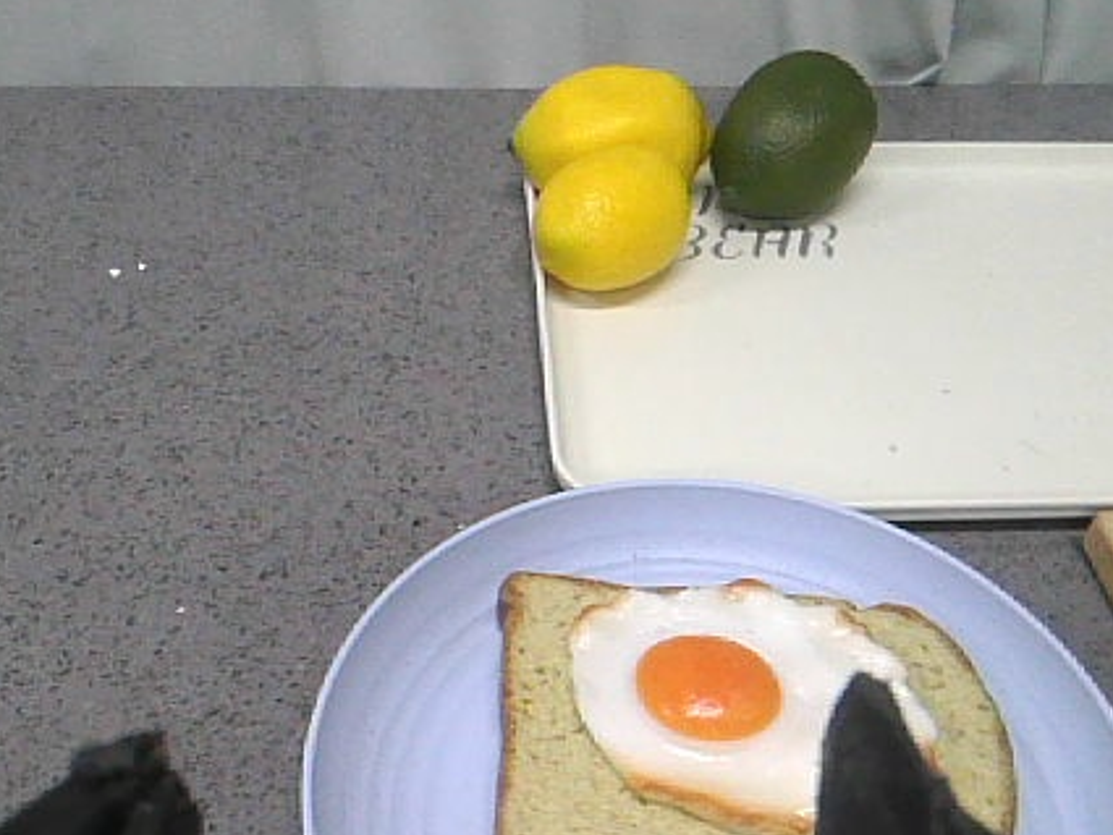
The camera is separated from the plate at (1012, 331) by 54 cm.
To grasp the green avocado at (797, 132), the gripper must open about 6 cm.
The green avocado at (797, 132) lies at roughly 56 cm from the camera.
